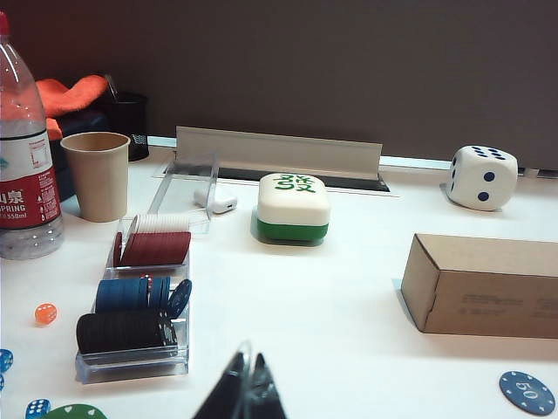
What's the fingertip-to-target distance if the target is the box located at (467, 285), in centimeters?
29.7cm
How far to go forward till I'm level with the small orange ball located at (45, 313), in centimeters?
17.9cm
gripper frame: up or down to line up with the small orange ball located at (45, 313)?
Down
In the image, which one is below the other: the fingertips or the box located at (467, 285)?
The fingertips
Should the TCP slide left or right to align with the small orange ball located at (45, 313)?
Left
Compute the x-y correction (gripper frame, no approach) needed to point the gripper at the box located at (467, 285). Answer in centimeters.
Right by 16.3cm, down by 14.2cm
